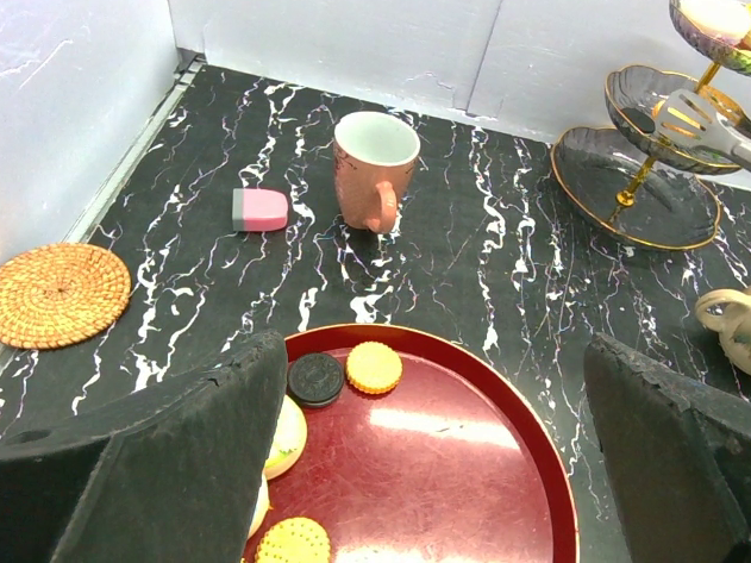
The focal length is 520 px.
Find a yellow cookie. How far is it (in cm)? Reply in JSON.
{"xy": [371, 361], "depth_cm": 43.9}
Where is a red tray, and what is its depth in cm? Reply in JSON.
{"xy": [427, 476], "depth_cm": 40.2}
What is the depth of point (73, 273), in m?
0.432
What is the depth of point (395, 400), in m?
0.435
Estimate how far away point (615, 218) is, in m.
0.669
